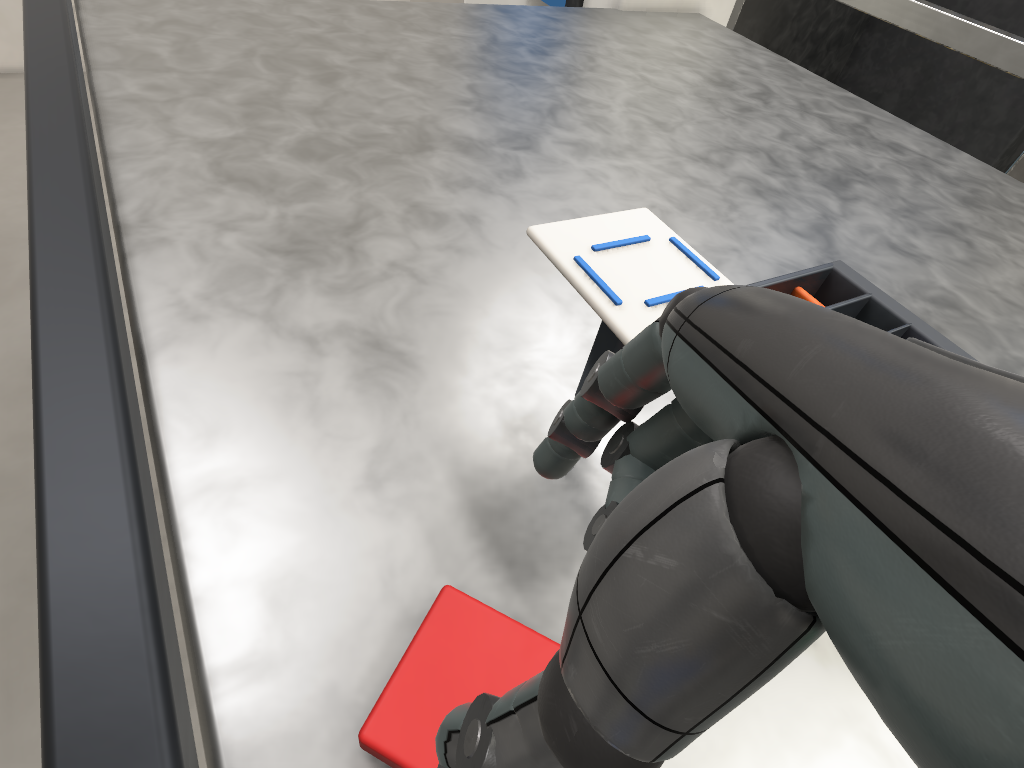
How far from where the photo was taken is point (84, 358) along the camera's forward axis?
373mm

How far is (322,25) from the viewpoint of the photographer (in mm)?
988

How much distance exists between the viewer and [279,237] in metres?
0.566

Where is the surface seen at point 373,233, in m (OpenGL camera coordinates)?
(-0.146, 0.159, -0.596)

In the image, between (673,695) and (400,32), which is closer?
(673,695)

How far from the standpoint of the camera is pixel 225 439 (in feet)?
1.315

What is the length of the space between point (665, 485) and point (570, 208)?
0.652 meters

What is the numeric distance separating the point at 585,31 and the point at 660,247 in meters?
1.056

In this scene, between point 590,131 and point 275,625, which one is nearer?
point 275,625

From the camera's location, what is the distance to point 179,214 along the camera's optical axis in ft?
1.855

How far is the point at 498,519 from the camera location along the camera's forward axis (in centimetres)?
39.3

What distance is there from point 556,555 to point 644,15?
1.469 metres

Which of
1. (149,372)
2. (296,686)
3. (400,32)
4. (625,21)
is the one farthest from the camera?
(625,21)

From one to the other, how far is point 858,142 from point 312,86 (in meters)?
0.939

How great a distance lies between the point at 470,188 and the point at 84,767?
0.619 m

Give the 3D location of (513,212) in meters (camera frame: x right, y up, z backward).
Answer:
(0.002, 0.203, -0.670)

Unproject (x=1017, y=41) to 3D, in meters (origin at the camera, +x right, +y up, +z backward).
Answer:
(1.125, 0.762, -1.258)

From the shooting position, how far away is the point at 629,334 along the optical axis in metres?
0.329

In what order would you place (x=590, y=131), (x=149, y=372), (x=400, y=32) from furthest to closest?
(x=400, y=32) → (x=590, y=131) → (x=149, y=372)

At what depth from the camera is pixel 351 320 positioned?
0.503 meters

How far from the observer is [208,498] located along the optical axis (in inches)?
14.53

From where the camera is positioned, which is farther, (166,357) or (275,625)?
(166,357)

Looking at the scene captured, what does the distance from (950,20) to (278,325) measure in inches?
67.88
